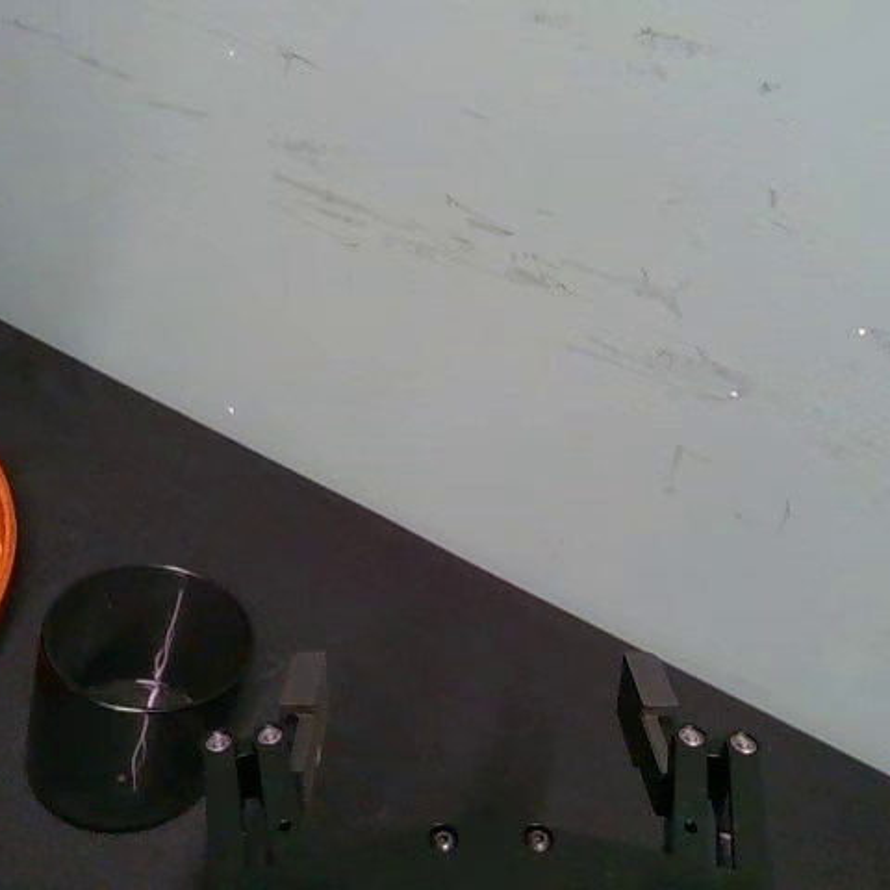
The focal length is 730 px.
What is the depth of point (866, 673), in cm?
39.4
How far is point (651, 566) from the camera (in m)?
0.411
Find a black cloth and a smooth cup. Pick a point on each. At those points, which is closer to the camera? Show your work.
Black cloth: pixel (471, 690), depth ≈ 34.2 cm
Smooth cup: pixel (145, 644), depth ≈ 27.0 cm
Depths: 27.0 < 34.2
Closer to the camera: smooth cup
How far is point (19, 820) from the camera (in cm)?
22.4
